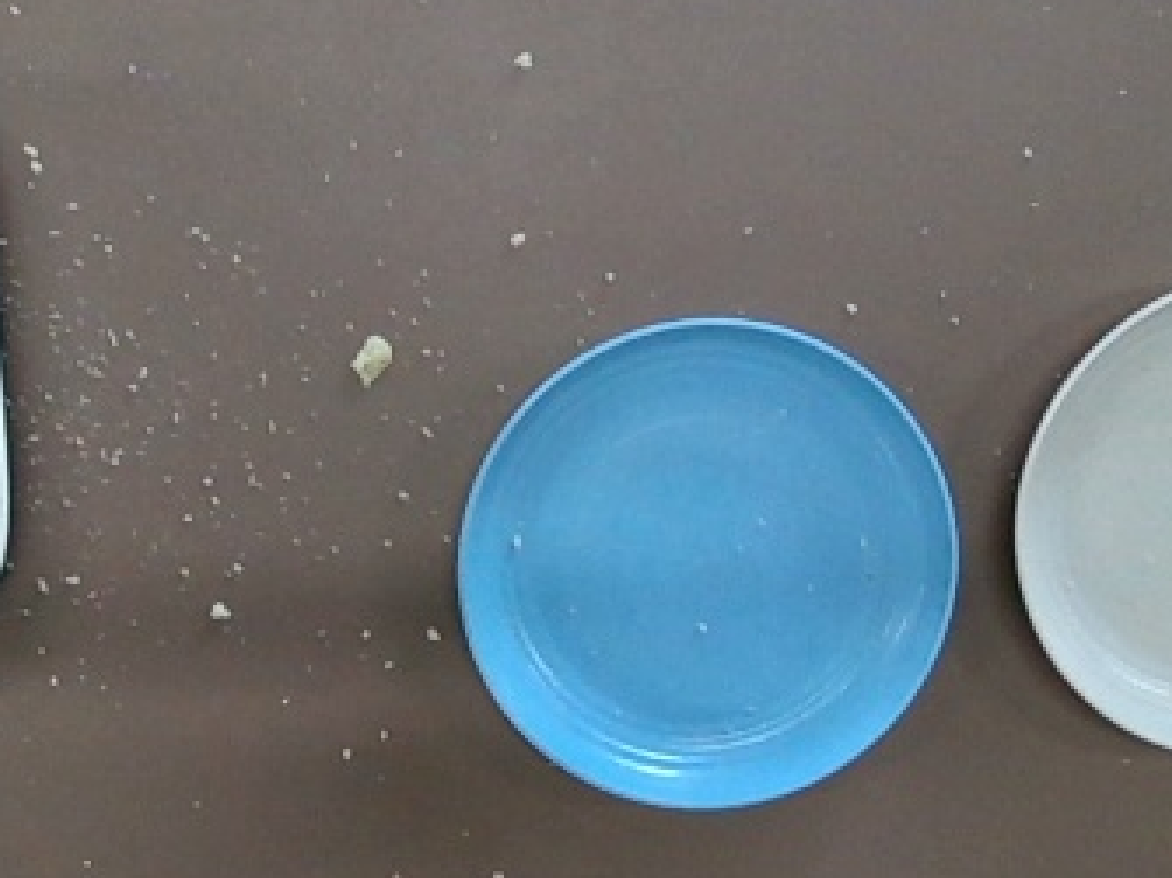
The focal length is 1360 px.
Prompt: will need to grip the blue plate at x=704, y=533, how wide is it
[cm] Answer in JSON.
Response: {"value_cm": 19.8}

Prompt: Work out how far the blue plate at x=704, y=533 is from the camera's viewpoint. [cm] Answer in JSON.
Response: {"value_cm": 55.3}

